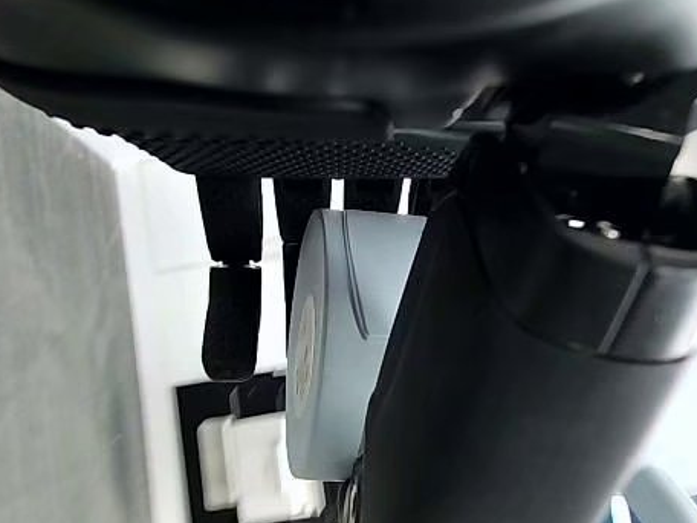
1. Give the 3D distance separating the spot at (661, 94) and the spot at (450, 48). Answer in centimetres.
2.3 centimetres
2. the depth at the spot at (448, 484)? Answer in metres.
0.071 metres
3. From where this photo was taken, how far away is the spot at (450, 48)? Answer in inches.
1.9 inches
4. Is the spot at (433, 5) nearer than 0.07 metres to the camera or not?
yes
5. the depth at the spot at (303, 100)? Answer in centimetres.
5.5 centimetres
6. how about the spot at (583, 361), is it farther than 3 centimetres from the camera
yes
